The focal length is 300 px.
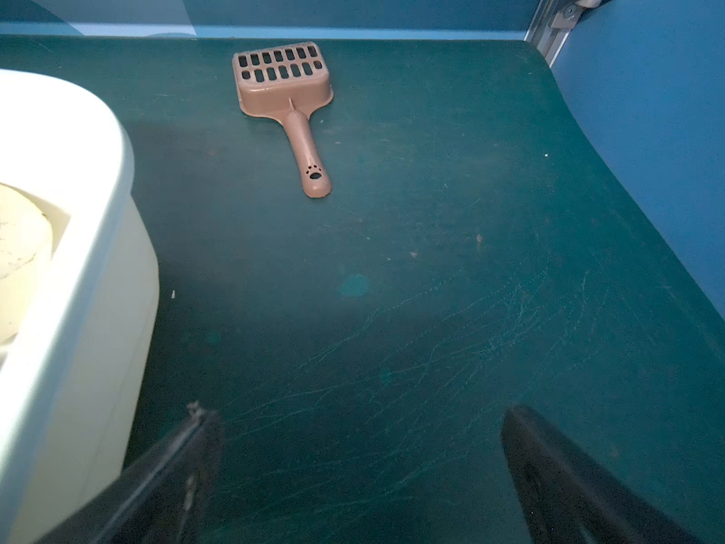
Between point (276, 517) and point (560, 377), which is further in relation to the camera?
point (560, 377)

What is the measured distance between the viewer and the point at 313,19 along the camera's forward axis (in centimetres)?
33.0

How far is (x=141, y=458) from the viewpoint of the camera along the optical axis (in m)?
0.073

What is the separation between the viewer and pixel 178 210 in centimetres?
21.6

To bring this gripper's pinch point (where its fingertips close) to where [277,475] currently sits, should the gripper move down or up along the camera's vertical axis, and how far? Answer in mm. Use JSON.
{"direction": "down", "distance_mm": 41}

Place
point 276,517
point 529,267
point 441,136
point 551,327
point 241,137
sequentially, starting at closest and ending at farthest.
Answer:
point 276,517, point 551,327, point 529,267, point 241,137, point 441,136

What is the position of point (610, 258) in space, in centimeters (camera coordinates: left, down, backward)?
(-18.7, -1.0, -23.5)

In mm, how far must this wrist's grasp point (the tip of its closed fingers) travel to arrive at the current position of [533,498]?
50

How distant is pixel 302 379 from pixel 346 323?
39 mm

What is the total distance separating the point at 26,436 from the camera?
69 mm

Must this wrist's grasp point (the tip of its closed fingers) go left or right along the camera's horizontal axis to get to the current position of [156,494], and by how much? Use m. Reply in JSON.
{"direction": "left", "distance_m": 0.045}

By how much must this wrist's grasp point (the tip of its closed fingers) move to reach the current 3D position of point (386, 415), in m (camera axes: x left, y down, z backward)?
(-0.015, 0.022, -0.066)

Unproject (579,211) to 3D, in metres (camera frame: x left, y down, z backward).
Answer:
(-0.181, -0.048, -0.259)

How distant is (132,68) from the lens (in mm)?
310

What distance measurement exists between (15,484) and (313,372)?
0.378 ft

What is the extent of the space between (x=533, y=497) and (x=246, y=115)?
317mm

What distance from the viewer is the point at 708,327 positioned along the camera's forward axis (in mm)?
211

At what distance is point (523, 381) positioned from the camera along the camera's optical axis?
0.180 metres

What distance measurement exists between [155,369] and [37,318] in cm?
9.3

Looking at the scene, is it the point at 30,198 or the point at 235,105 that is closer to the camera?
the point at 30,198

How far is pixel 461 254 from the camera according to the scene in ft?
0.729

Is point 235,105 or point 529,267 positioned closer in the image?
point 529,267

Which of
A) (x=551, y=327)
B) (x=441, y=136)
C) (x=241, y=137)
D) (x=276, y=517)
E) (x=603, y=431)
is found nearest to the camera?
(x=276, y=517)

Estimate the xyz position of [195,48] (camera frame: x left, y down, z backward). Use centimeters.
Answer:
(19.2, -24.0, -33.9)

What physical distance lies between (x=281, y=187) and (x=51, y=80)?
0.133m

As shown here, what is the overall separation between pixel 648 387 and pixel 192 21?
49.3 cm

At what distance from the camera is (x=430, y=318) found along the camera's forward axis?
7.64 inches
